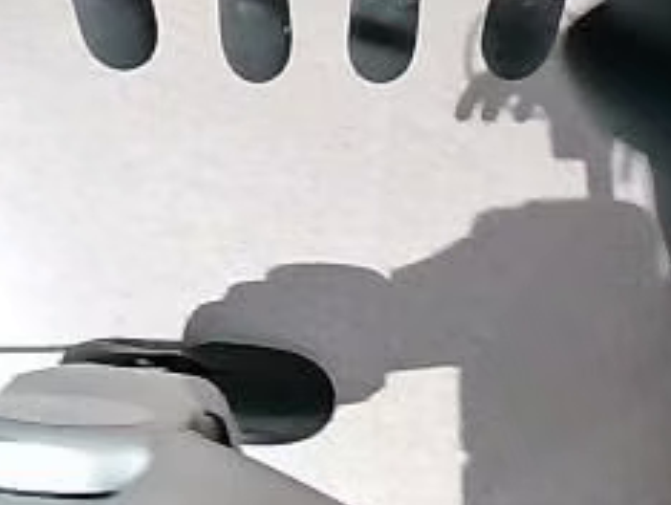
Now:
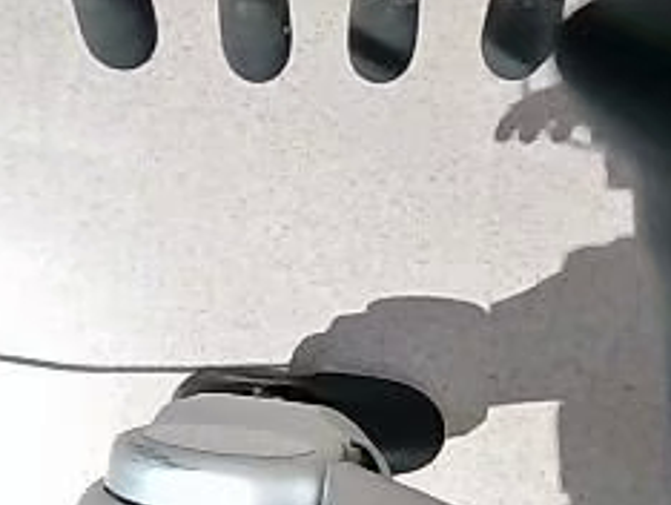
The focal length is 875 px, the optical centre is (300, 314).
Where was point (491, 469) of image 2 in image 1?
[382, 436]
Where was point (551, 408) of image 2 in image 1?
[450, 374]
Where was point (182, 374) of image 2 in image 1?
[65, 349]
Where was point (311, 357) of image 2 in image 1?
[202, 327]
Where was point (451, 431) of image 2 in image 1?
[342, 399]
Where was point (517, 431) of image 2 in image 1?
[412, 398]
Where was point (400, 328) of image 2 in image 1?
[294, 296]
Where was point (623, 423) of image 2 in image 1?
[514, 390]
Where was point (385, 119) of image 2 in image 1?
[279, 82]
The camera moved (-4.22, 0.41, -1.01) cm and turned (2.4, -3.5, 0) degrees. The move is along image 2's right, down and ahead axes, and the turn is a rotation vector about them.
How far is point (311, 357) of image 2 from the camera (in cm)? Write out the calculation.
Same point in image 1: (202, 327)
Lens distortion: small
With the camera's turn undone = (202, 327) rotated by (-2.4, 3.5, 0) degrees = (256, 364)
Parallax in x = 256 - 311 = -55 px
Pixels from centre = 256 - 300 = -44 px
Depth = (focal length × move right - pixels from centre × move ahead) / parallax = (875 × (-4.22) - (-44) × (-1.01)) / (-55) = (-3692.5 - 44.44) / (-55) = -3736.94 / (-55) = 67.9 cm
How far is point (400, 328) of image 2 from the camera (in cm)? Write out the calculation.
Same point in image 1: (294, 296)
Lens distortion: small
With the camera's turn undone = (294, 296) rotated by (-2.4, 3.5, 0) degrees = (348, 333)
Parallax in x = 348 - 400 = -52 px
Pixels from centre = 348 - 300 = 48 px
Depth = (focal length × move right - pixels from centre × move ahead) / parallax = (875 × (-4.22) - 48 × (-1.01)) / (-52) = (-3692.5 - (-48.48)) / (-52) = -3644.02 / (-52) = 70.1 cm
